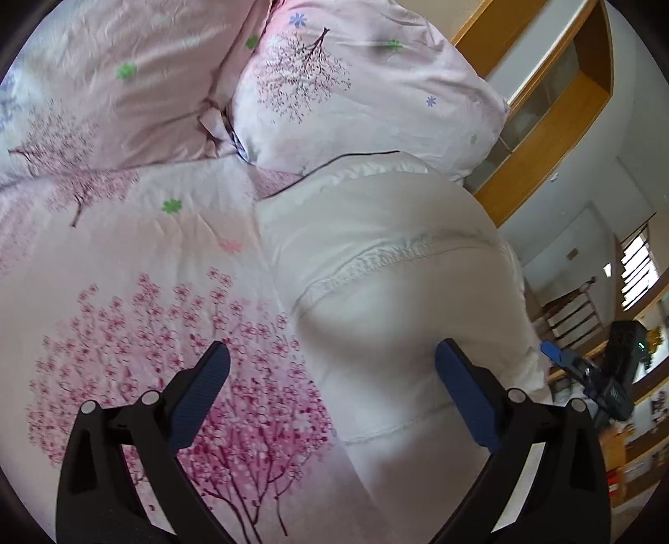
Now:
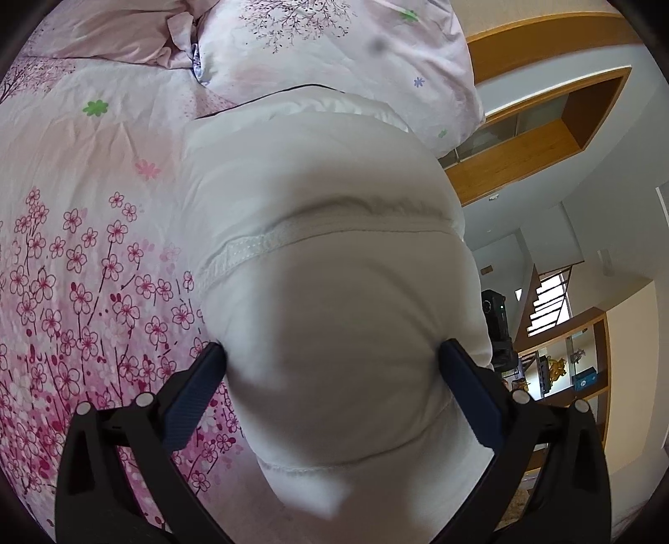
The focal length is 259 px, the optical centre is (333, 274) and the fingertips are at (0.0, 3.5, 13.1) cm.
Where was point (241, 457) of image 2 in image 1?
[331, 452]
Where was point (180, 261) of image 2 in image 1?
[272, 309]
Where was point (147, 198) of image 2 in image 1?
[237, 267]
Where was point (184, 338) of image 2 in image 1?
[283, 363]
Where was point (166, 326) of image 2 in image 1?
[267, 356]
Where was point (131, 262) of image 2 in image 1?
[234, 315]
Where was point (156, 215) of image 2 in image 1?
[247, 279]
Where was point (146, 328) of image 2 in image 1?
[252, 359]
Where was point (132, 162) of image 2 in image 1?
[217, 243]
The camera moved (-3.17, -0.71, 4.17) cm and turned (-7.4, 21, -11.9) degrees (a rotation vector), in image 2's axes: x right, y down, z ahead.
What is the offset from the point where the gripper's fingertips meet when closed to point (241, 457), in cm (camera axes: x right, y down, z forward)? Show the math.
In image 1: (331, 452)
Lens distortion: too large to triangulate
Estimated depth ~ 12.5 cm
Right of the camera ~ -5.8 cm
Down from the camera ~ 11.5 cm
From the fingertips = (right, down, depth) - fingertips = (-5.8, 11.5, 12.5) - (0.0, 3.5, 13.1) = (-5.8, 8.0, -0.6) cm
Between the fingers? no
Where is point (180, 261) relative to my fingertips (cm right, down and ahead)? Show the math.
In image 1: (272, 309)
Lens distortion: too large to triangulate
Estimated depth ~ 14.8 cm
Right of the camera ~ -10.0 cm
Down from the camera ~ -0.9 cm
From the fingertips = (right, down, depth) - fingertips = (-10.0, -0.9, 14.8) - (0.0, 3.5, 13.1) = (-10.0, -4.4, 1.7) cm
Between the fingers? no
